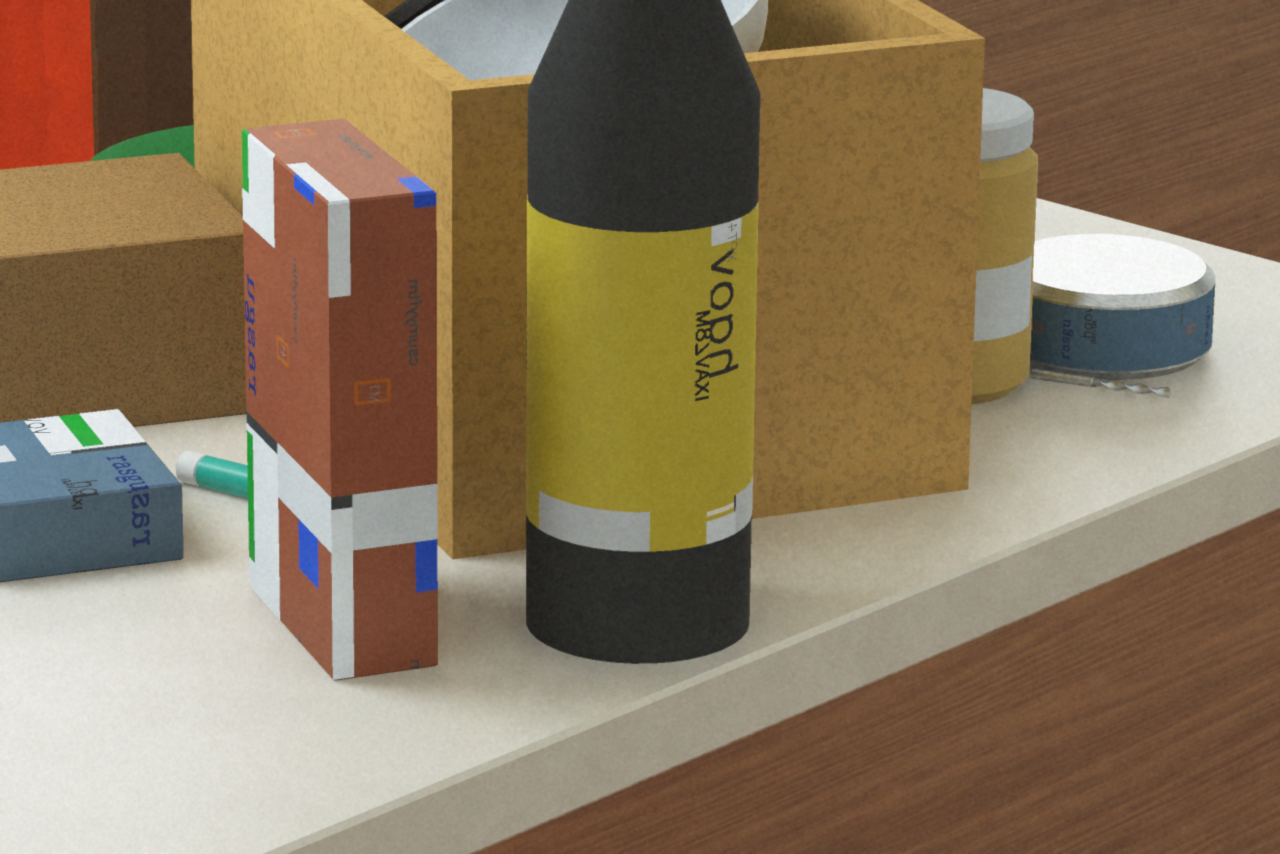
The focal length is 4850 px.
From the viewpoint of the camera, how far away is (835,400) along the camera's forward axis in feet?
5.70

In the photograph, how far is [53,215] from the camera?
182.9 cm

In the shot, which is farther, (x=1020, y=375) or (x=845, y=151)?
(x=1020, y=375)

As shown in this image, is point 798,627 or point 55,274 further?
point 55,274

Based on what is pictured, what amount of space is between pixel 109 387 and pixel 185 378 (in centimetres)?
2.9

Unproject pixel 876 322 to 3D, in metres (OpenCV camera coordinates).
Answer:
(0.084, -0.037, 1.732)

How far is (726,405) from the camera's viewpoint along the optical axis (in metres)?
1.59

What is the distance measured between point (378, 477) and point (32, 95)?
4.895ft

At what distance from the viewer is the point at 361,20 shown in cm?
172.5

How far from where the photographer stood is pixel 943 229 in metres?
1.73

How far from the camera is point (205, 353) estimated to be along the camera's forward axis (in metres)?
1.82

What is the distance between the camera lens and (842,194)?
171.0 centimetres

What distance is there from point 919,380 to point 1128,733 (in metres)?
2.01

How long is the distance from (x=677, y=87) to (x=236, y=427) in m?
0.34

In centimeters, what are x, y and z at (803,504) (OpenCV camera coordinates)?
(5.9, 2.8, 174.5)

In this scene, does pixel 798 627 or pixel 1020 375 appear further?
pixel 1020 375

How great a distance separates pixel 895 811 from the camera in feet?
11.75

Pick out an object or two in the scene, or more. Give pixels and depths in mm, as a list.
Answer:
- box (341, 395): 1561 mm
